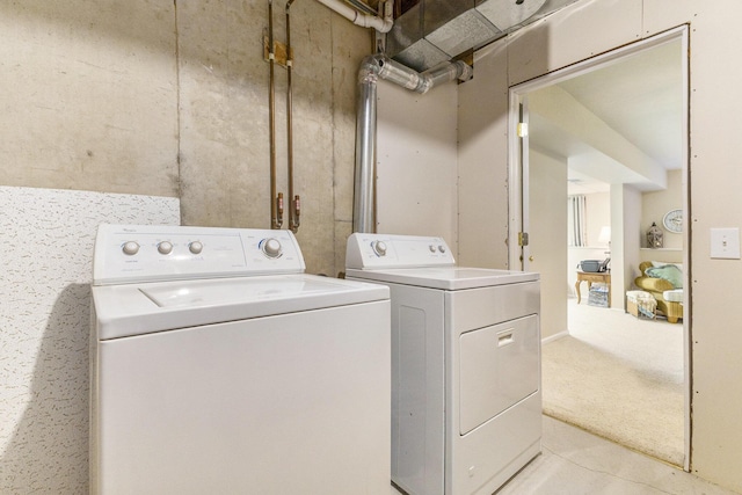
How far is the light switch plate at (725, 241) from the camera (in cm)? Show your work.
Edges: (725, 227), (725, 259)
Real size ≈ 13.6 cm
Apparent size = 259 - 227 = 32 px
Focal length ≈ 330 px
Distance from the camera = focal length · real size / apparent size = 330 · 13.6 / 32 = 140.2 cm
